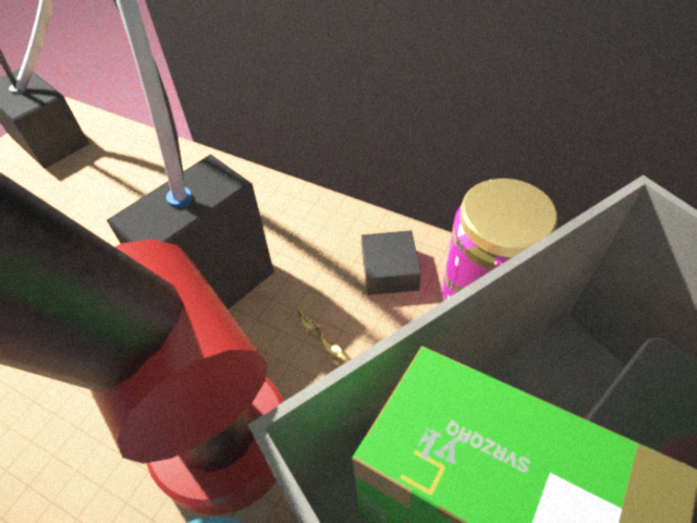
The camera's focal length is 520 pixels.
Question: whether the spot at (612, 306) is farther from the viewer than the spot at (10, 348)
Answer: yes

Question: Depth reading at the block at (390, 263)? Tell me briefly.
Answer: Depth: 48.8 centimetres.

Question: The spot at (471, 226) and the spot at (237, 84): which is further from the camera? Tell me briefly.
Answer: The spot at (237, 84), I'd say.

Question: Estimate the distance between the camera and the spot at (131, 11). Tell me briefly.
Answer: Maybe 30.0 centimetres.

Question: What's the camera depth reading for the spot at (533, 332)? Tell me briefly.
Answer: Looks like 44.3 centimetres.

